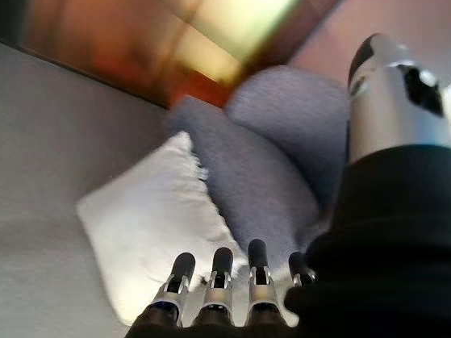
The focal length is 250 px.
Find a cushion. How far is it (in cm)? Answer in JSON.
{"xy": [156, 227], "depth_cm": 56.4}
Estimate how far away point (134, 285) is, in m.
0.58
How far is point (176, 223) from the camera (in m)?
0.56
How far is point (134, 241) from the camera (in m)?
0.58
